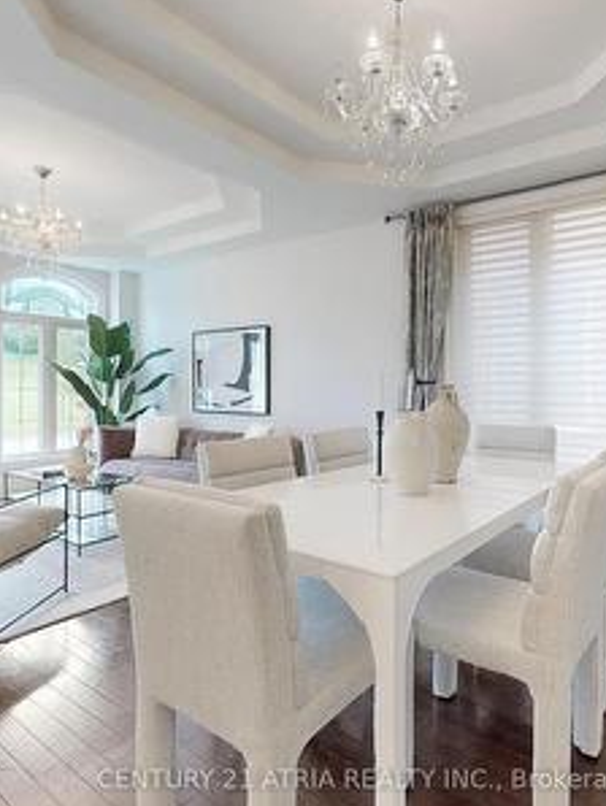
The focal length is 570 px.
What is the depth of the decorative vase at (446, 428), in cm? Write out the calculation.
Endpoints: (445, 384), (455, 482)
True size ≈ 39.0 cm
Size in the image = sqrt((455 - 445)^2 + (482 - 384)^2) = 99 px
Depth = focal length * true size / size in the image = 570 * 39.0 / 99 = 224.5 cm
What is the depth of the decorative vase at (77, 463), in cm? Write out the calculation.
Endpoints: (78, 446), (79, 484)
True size ≈ 30.3 cm
Size in the image = sqrt((79 - 78)^2 + (484 - 446)^2) = 38 px
Depth = focal length * true size / size in the image = 570 * 30.3 / 38 = 454.5 cm
